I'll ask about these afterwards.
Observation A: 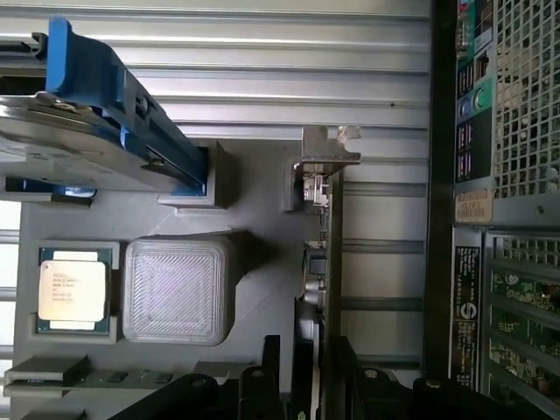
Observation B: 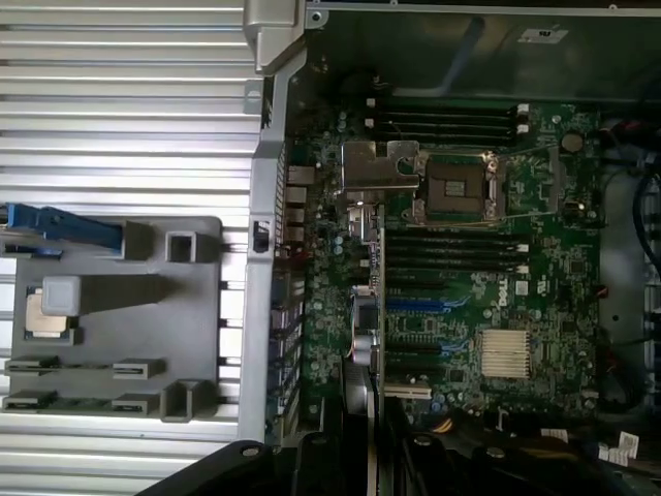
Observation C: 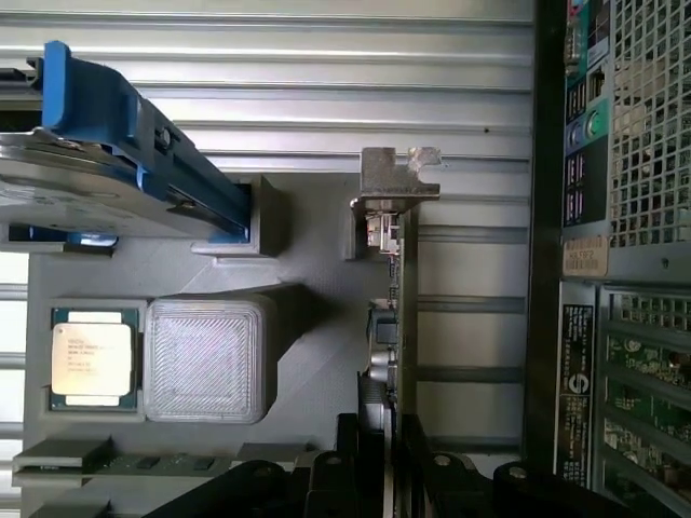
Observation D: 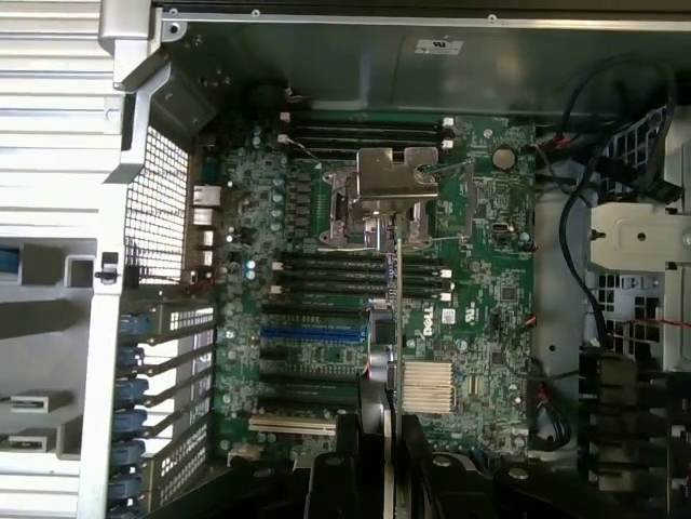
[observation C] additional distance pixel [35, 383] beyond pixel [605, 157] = 53 millimeters
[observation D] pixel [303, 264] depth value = 389 millimeters
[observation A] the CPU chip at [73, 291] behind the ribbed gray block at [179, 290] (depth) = 124 millimeters
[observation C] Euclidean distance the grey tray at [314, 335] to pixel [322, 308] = 16 millimeters
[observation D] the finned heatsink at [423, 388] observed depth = 377 millimeters
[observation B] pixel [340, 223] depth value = 402 millimeters
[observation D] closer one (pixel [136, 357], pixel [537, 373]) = Pixel [136, 357]
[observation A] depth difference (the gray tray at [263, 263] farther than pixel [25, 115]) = 141 millimeters
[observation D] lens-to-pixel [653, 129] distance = 322 millimeters
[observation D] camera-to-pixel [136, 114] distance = 265 millimeters
